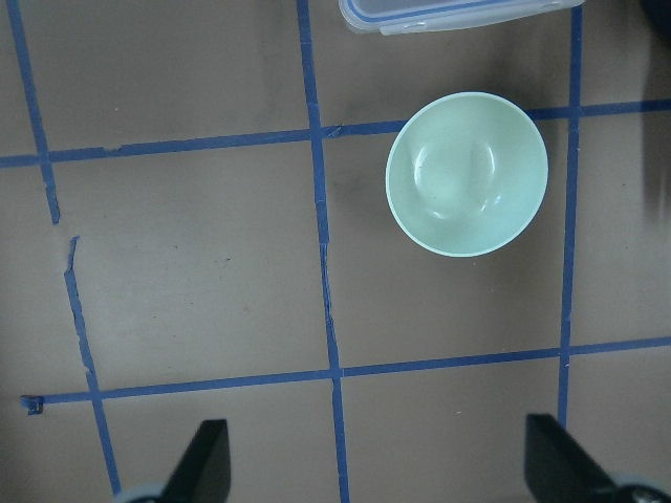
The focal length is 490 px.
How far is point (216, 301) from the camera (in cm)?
48.1
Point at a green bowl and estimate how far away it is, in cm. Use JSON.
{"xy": [467, 162], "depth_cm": 45.1}
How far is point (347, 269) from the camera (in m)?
0.477
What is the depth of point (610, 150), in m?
0.459
